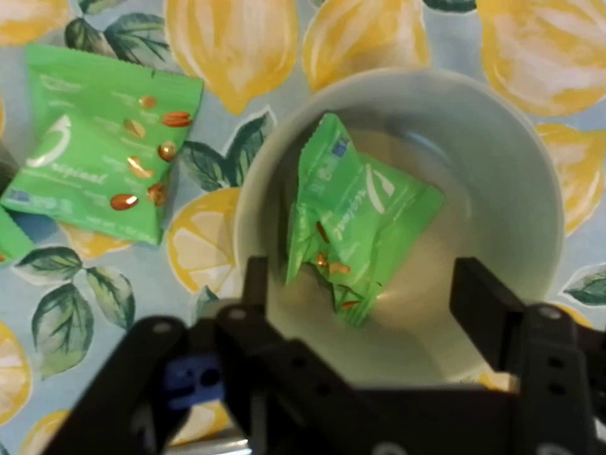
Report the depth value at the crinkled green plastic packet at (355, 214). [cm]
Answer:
It's roughly 23.7 cm from the lens.
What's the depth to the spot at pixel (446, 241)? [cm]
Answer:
It's 26.1 cm away.
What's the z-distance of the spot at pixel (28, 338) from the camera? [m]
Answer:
It's 0.267 m away.
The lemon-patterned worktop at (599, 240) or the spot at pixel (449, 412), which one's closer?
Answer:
The spot at pixel (449, 412).
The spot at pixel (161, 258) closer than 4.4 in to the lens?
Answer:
No.
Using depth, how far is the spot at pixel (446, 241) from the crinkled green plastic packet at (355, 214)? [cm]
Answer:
Best guess: 6.0 cm.
